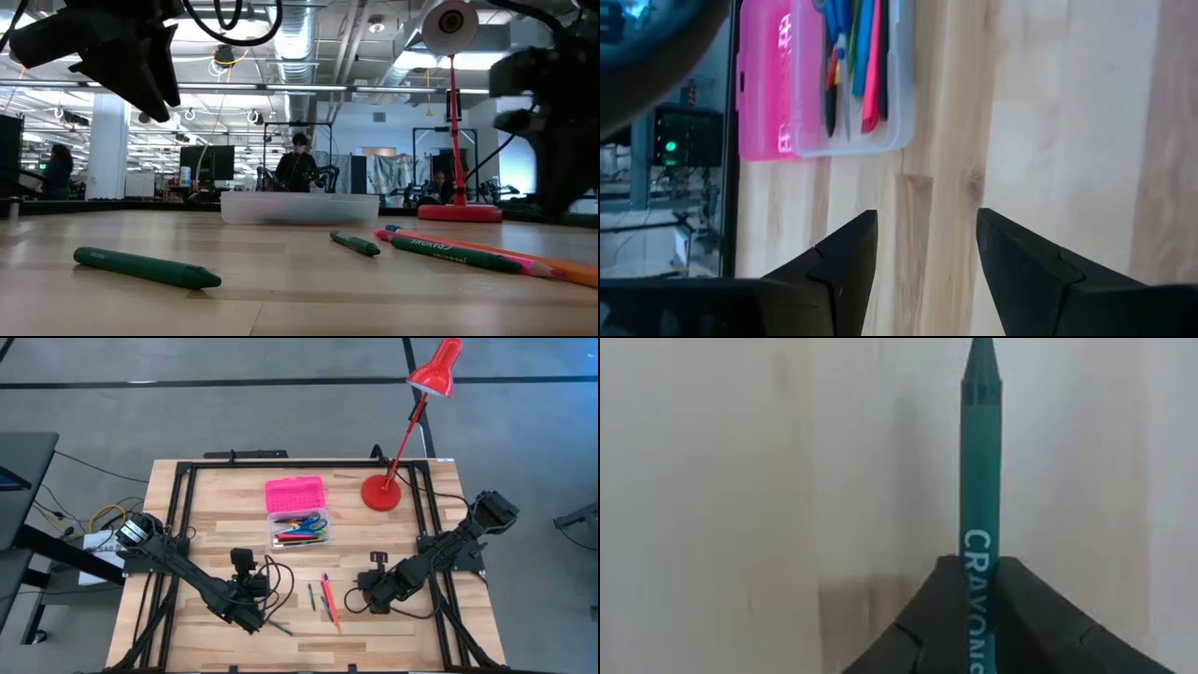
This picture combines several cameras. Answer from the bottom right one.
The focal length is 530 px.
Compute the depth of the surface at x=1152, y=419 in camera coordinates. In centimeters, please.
13.8 centimeters.
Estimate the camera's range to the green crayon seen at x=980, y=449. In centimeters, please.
10.1 centimeters.
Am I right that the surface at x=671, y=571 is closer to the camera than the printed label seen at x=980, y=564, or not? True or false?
False.
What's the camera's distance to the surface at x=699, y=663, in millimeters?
129 millimeters.
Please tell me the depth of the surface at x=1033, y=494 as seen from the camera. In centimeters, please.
13.6 centimeters.
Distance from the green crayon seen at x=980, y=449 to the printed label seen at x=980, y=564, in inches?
0.9 inches.
